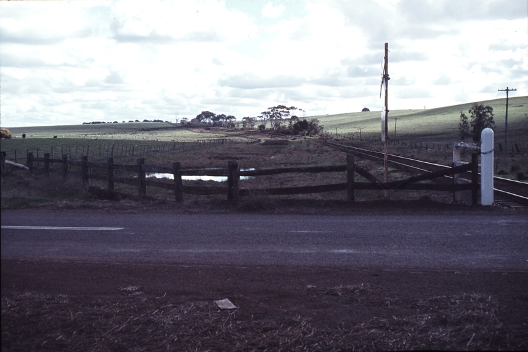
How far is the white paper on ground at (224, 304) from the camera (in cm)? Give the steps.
Opposite edges: (214, 301), (236, 307)
True size ~ 24.7 cm
Size in pixels = sqrt((236 - 214)**2 + (307 - 301)**2) = 23 px
Focal length ~ 480 px
Distance from the camera = focal length * true size / size in pixels = 480 * 24.7 / 23 = 515.5 cm
